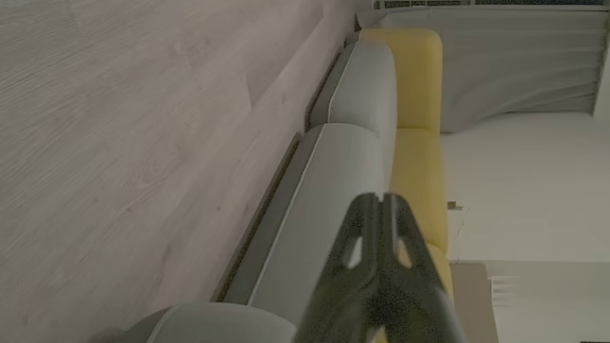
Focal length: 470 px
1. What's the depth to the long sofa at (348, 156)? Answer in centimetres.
167.5 cm.
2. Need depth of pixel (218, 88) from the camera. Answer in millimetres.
1216 mm.
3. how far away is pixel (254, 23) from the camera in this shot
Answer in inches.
56.9 in.
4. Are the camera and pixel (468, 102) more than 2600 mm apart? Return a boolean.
True
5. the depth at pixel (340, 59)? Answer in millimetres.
2552 mm.
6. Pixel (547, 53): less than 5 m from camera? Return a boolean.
True
